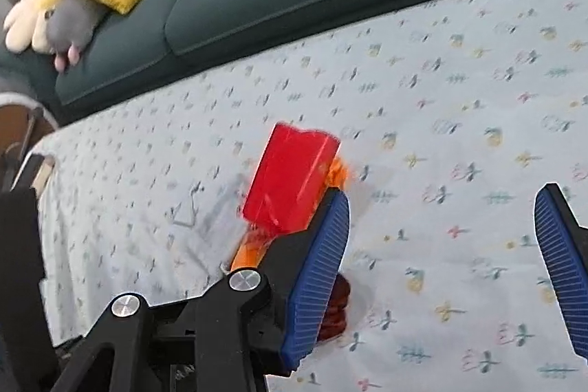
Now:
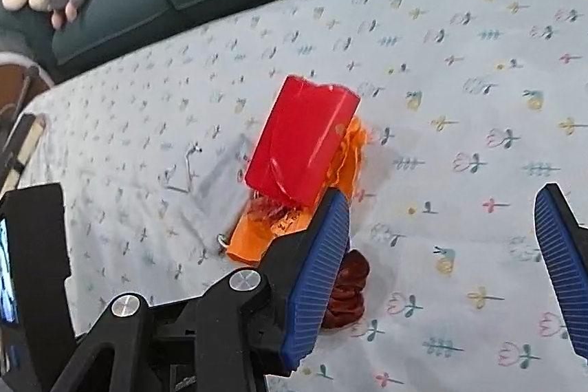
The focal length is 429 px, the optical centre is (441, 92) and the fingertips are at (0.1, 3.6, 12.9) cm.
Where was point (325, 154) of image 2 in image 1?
[312, 189]
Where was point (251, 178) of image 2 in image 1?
[248, 212]
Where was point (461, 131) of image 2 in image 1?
[430, 166]
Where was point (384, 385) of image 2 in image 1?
[364, 389]
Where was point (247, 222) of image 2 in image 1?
[246, 251]
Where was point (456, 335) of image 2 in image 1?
[426, 344]
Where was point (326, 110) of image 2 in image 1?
[311, 150]
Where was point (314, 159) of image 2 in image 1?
[302, 194]
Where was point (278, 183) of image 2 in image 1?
[271, 216]
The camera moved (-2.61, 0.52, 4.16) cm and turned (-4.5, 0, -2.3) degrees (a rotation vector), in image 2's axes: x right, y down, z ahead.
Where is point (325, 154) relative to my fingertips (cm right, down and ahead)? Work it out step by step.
Match in image 1: (312, 189)
Lens distortion: too large to triangulate
Depth by eye ≈ 29.0 cm
Right of the camera ≈ -8.1 cm
Down from the camera ≈ 4.3 cm
Offset = (right, down, depth) − fingertips = (-8.1, 4.3, 29.0) − (0.1, 3.6, 12.9) = (-8.2, 0.7, 16.1) cm
If I closed now, would that point be between the fingertips? no
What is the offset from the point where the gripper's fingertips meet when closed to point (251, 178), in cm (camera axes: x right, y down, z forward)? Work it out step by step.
Match in image 1: (248, 212)
Lens distortion: too large to triangulate
Depth by eye ≈ 28.3 cm
Right of the camera ≈ -13.7 cm
Down from the camera ≈ 6.2 cm
Offset = (right, down, depth) − fingertips = (-13.7, 6.2, 28.3) − (0.1, 3.6, 12.9) = (-13.8, 2.6, 15.4) cm
If I closed now, would that point be between the fingertips? no
